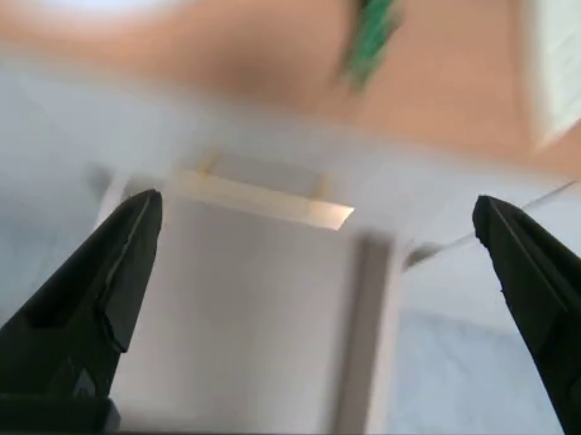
[request] please estimate depth for the point at [344, 72]
[reply] 0.232 m
[request] What depth does the camera see the point at [243, 339] at?
[reply] 0.583 m
[request] Does the camera see the point at [485, 354] at a greater distance than the point at [263, 237]? Reply YES or NO.
[reply] YES
[request] Judge whether the point at [401, 34] lies more than 0.1 m away from the camera. Reply YES or NO.
[reply] YES
